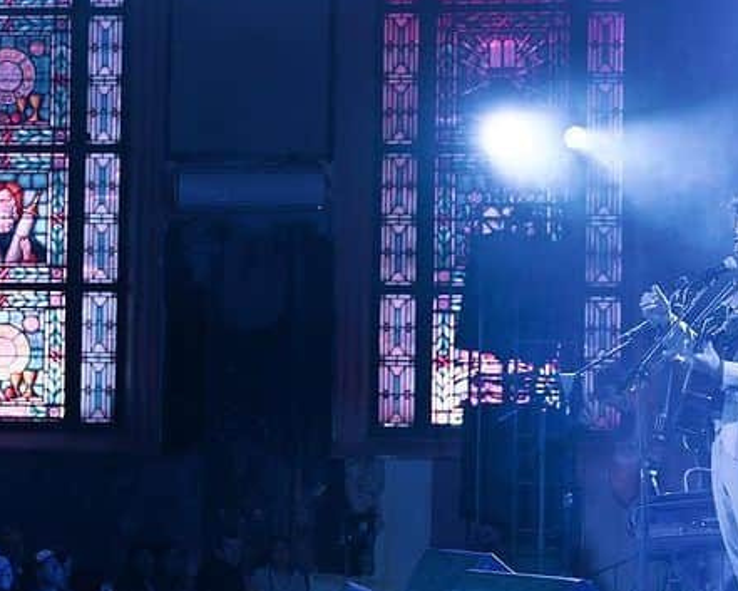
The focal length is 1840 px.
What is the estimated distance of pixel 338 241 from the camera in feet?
34.0

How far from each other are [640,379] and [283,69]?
8.62ft

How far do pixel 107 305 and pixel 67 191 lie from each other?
2.30ft

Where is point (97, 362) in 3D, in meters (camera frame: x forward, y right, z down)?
(10.48, -1.55, 0.38)

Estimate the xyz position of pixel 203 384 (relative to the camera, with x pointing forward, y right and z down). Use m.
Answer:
(10.32, -0.93, 0.50)

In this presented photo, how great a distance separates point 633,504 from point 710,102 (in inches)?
91.5

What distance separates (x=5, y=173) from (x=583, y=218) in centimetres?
329

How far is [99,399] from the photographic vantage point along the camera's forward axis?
10465 millimetres

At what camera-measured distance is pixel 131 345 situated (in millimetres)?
10372

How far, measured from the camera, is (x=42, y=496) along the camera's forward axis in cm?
1026

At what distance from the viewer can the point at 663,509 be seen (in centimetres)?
832

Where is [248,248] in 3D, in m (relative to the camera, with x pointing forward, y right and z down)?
(10.33, -0.67, -0.26)

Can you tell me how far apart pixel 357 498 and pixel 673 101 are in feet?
9.10

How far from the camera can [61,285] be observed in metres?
10.5

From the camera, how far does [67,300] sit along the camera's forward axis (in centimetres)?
1050

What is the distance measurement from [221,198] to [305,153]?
54cm

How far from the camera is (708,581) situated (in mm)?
8206

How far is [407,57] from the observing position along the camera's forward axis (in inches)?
417
